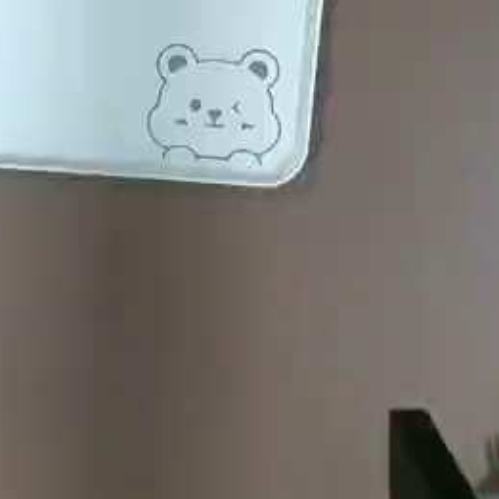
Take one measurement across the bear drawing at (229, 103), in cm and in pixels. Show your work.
Actual size ≈ 9.0 cm
Opposite edges: (158, 100), (274, 106)
Apparent size = √((274 − 158)² + (106 − 100)²) = 116 px
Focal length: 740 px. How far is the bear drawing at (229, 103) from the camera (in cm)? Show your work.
Distance from the camera = focal length × actual size / apparent size = 740 × 9.0 / 116 = 57.4 cm
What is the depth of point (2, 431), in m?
0.64
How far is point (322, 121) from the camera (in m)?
0.57
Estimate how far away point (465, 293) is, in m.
0.60
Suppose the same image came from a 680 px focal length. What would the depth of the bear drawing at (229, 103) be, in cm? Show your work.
Distance from the camera = focal length × actual size / apparent size = 680 × 9.0 / 116 = 52.8 cm
